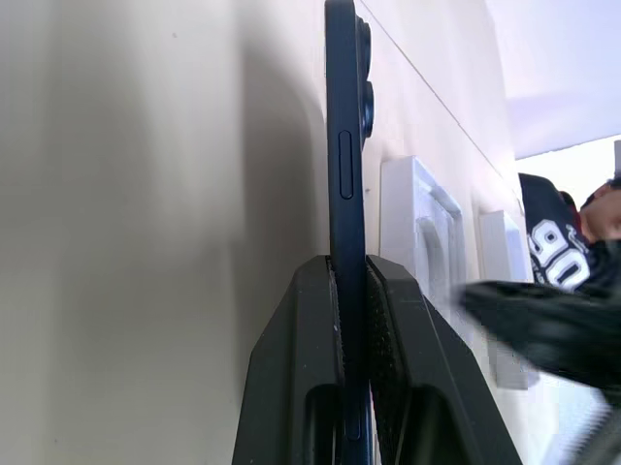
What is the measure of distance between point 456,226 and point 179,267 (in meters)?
0.229

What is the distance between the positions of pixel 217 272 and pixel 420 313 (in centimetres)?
5.5

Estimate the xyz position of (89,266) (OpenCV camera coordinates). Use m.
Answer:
(-0.045, 0.007, 0.078)

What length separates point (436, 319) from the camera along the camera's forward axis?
7.0 centimetres

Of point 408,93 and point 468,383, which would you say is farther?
point 408,93

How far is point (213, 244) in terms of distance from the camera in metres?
0.102

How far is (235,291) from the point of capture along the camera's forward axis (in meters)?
0.105

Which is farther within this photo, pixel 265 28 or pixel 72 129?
pixel 265 28

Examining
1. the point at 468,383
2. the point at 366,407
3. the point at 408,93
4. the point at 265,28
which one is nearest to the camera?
the point at 468,383

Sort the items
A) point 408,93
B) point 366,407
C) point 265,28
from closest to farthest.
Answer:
point 366,407 < point 265,28 < point 408,93

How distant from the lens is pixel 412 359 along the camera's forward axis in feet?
0.199

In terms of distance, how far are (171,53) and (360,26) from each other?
0.171 ft

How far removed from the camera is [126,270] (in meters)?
0.083

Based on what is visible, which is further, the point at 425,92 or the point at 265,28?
the point at 425,92

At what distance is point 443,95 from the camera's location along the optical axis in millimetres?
335

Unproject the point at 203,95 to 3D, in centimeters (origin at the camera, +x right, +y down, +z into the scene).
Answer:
(-3.1, -4.0, 11.1)

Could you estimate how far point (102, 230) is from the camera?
0.081 meters

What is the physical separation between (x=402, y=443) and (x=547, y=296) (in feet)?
0.361

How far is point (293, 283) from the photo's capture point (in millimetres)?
79

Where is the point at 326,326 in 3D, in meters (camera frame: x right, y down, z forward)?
(0.003, 0.016, 0.067)

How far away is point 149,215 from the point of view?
0.090 metres

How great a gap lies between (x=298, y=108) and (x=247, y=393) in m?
0.115
